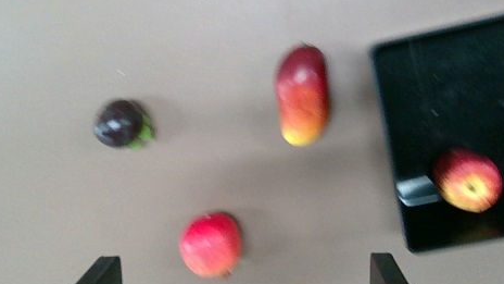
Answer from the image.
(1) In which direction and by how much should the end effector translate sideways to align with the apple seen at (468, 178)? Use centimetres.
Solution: right by 23.0 cm
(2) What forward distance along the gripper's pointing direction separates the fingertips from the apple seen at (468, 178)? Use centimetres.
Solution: 30.9 cm
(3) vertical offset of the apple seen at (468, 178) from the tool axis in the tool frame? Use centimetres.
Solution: down by 4.9 cm
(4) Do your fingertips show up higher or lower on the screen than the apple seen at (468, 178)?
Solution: lower
